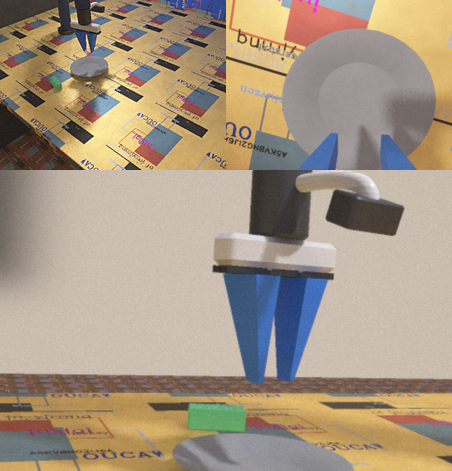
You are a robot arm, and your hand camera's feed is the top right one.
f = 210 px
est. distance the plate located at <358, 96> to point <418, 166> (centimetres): 12
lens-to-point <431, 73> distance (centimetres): 21
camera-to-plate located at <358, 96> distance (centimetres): 22
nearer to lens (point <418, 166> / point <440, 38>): point <440, 38>
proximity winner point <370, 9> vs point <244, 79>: point <370, 9>
